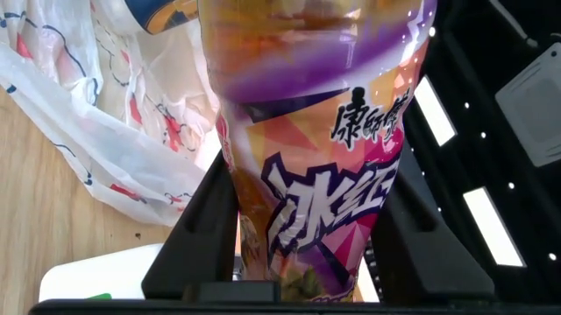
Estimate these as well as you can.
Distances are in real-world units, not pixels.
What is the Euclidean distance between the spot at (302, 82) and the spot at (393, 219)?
That's roughly 4.8 cm.
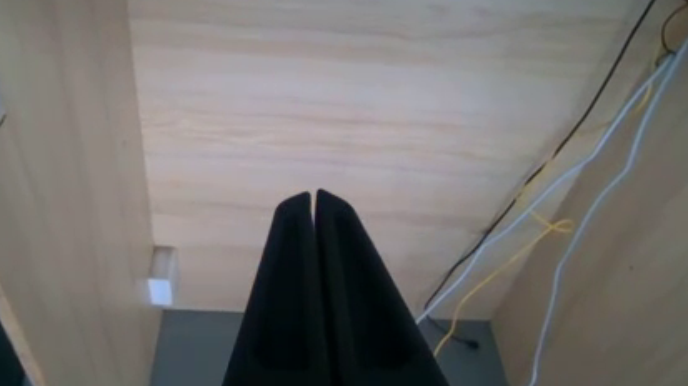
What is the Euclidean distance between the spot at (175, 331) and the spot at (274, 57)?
That's roughly 60.1 cm.
